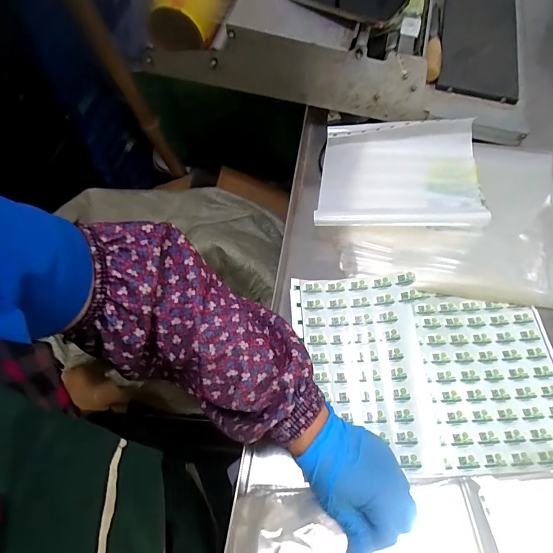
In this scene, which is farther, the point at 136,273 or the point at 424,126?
the point at 424,126

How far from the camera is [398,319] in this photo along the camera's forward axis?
1.445ft

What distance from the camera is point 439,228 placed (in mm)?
508

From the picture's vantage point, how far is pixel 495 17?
2.292ft

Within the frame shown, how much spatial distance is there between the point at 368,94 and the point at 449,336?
1.317 ft

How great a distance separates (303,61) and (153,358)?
1.714ft

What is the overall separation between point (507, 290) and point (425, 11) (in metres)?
0.45

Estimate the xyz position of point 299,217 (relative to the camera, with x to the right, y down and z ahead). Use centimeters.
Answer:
(3.4, -8.7, 57.9)

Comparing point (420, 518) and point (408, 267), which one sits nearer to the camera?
point (420, 518)

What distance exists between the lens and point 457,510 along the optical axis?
0.35 m

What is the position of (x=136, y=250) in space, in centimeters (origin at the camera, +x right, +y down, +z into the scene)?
(-10.5, -1.9, 29.4)

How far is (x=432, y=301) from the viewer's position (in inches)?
18.87

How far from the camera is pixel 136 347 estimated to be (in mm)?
307

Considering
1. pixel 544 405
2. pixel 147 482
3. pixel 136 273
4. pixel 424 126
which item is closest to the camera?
pixel 147 482

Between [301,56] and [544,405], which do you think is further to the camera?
[301,56]

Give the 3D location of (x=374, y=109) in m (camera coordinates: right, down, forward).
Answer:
(0.160, -0.273, 0.639)

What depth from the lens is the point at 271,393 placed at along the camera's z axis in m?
0.31

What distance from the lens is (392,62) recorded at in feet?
1.85

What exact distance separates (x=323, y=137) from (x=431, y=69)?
0.20m

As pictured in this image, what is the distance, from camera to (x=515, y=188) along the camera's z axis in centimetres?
54.8

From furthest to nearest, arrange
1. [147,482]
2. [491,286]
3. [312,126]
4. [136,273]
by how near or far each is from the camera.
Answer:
[312,126], [491,286], [136,273], [147,482]

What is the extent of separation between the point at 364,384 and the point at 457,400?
9.9cm

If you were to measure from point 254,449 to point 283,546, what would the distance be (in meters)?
0.10
